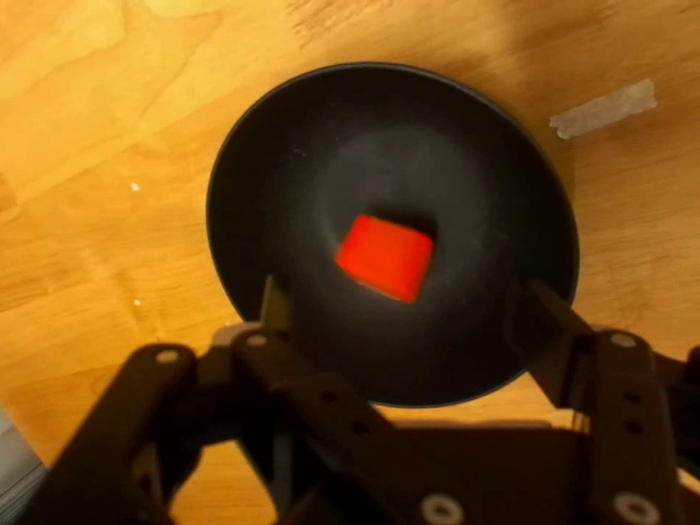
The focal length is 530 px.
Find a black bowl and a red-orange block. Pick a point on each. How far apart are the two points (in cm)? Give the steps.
Black bowl: at (461, 168), depth ≈ 27.3 cm
Red-orange block: at (387, 257), depth ≈ 25.3 cm
Gap in the image plane ≈ 6.1 cm
Depth gap = 27.3 − 25.3 = 2.0 cm
Distance = √(gap in the image plane² + depth gap²) = √(6.1² + 2.0²) = 6.4 cm
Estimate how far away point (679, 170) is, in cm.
23.9
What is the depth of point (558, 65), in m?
0.24
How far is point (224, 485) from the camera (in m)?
0.49
